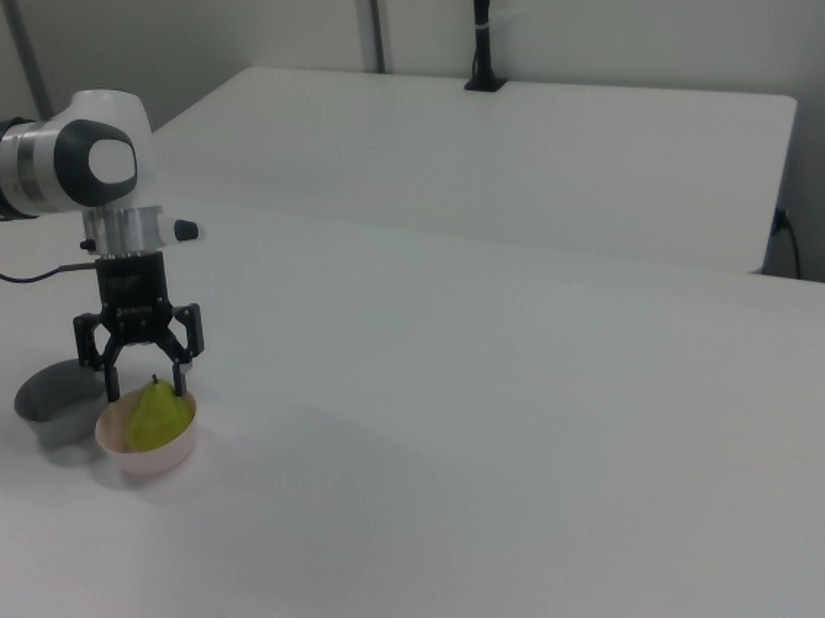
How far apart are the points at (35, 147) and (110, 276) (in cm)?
17.3
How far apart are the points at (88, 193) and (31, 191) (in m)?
0.056
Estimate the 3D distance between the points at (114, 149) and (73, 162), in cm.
5.3
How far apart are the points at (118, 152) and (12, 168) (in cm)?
10.5
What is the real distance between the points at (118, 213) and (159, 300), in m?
0.112
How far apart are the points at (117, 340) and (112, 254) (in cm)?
10.1
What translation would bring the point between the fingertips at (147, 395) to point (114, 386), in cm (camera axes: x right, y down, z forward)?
-3.9, -1.0, 0.0
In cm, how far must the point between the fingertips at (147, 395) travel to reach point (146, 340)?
7.0
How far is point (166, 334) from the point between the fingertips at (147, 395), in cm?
7.5
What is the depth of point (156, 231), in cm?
99.6
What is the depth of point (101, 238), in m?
0.972
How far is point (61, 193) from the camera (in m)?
0.879
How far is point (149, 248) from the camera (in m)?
1.002
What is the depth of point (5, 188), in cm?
89.5
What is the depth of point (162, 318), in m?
1.010
